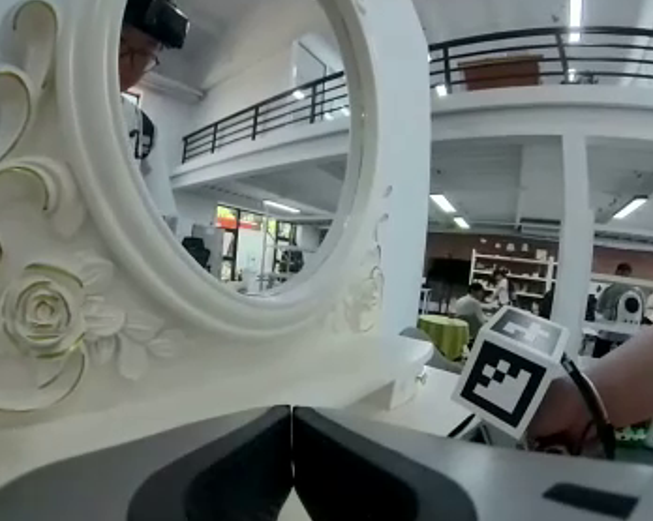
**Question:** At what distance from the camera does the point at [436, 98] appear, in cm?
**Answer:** Its depth is about 285.4 centimeters.

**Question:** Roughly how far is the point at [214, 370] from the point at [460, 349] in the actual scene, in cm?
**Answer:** Best guess: 351.9 centimeters.

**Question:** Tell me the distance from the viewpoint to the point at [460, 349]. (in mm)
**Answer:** Approximately 3199 millimeters.

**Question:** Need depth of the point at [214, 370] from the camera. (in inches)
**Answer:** The depth is 11.2 inches.

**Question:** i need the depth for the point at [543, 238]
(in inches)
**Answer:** Its depth is about 214.3 inches.

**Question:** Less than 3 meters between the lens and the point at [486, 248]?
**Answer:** no

